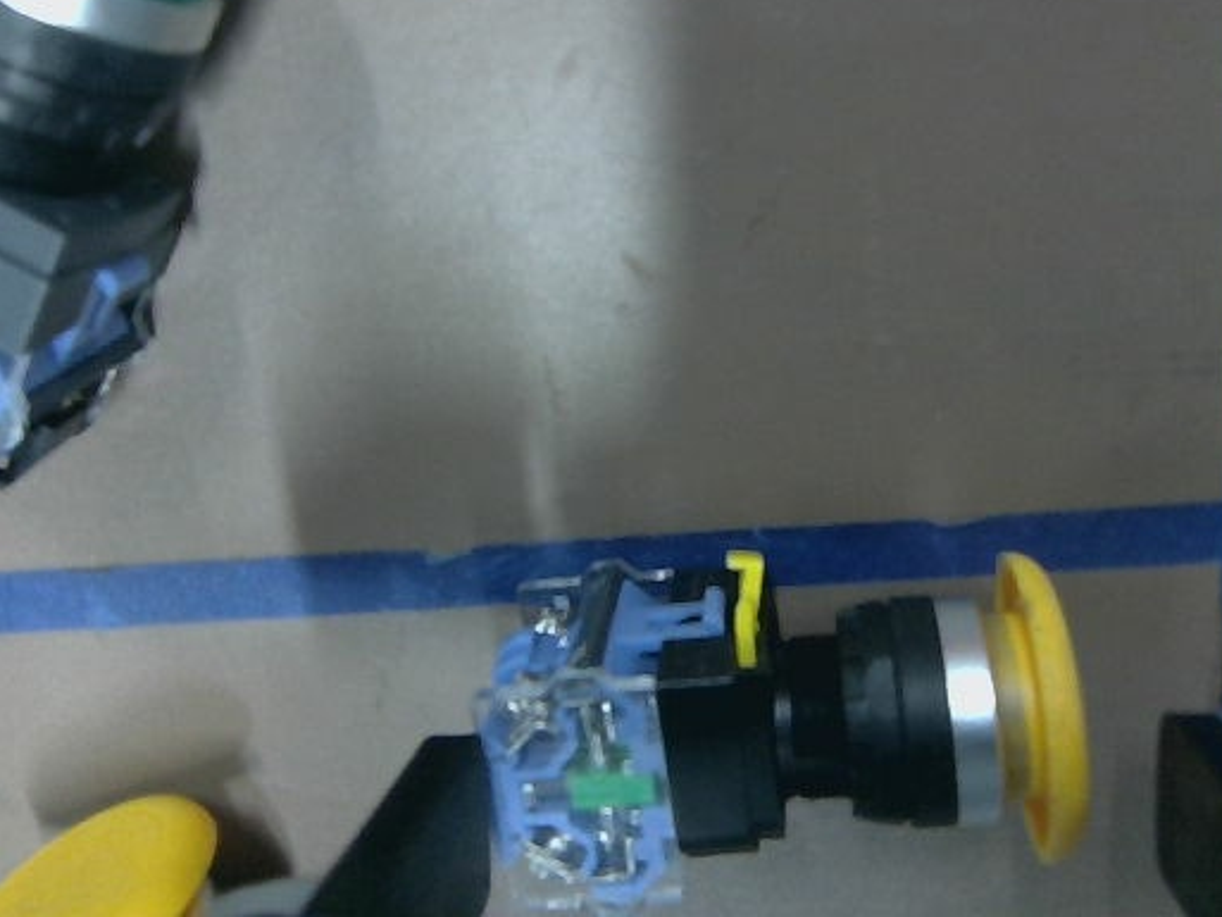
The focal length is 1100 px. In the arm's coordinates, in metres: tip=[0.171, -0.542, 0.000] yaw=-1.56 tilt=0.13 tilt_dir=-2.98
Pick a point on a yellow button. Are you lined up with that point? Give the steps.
Yellow button: at (792, 739)
Spot straight below the gripper: (805, 705)
Gap right in the picture: about -0.004 m
Gap up in the picture: about 0.014 m, after correcting for the viewing angle (in raw pixels, the point is below the landing spot)
Picture right, in the arm's axes = (cos(yaw), sin(yaw)) = (cos(-1.56), sin(-1.56)) = (0.011, -1.000)
Picture up, in the arm's axes = (-sin(yaw), cos(yaw)) = (1.000, 0.011)
Move = gap right * picture right + gap up * picture up = -0.004 * (0.011, -1.000) + 0.014 * (1.000, 0.011) = (0.014, 0.004) m
Target = tip + move = (0.171, -0.542) + (0.014, 0.004) = (0.185, -0.538) m
Distance to move = sqrt(0.014^2 + 0.004^2) = 0.015 m
Lined up (within 0.02 m)? 0.015 < 0.02, so yes
